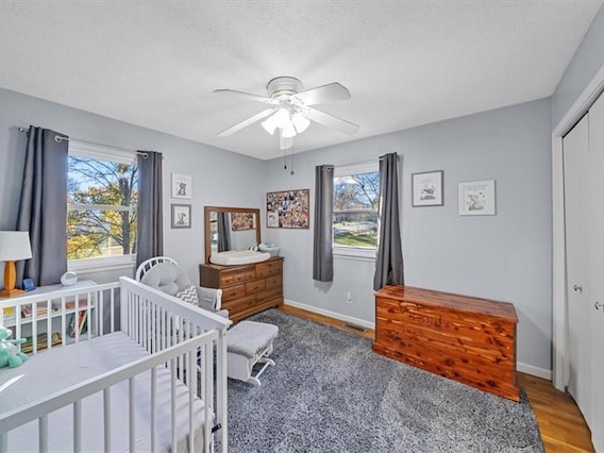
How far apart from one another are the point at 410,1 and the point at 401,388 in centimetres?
259

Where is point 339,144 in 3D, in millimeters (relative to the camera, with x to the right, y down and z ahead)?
(508, -1141, 3647)

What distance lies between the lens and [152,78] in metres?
1.91

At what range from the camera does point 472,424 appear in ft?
5.98

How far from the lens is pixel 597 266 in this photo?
161 cm

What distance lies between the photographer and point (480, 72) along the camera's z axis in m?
1.95

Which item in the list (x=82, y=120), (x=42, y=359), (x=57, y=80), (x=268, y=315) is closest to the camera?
(x=42, y=359)

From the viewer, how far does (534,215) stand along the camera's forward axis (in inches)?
95.0

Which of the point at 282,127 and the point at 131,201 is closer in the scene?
the point at 282,127

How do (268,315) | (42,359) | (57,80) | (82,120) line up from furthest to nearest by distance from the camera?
1. (268,315)
2. (82,120)
3. (57,80)
4. (42,359)

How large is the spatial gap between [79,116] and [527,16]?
3465 millimetres

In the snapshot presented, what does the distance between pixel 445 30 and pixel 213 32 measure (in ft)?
4.27

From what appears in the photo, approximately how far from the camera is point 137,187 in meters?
2.85

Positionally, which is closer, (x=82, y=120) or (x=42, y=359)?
(x=42, y=359)

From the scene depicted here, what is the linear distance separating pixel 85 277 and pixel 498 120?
4270 mm

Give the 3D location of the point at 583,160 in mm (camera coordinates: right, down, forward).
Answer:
(1876, -446, 1838)

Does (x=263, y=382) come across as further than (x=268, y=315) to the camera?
No

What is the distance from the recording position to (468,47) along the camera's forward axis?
1.65m

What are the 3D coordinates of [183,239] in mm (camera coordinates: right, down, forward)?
(-1546, 172, 3321)

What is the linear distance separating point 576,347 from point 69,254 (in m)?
4.28

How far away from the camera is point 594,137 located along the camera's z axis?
162cm

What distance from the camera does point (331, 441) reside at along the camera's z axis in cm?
165

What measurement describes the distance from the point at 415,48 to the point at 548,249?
205cm
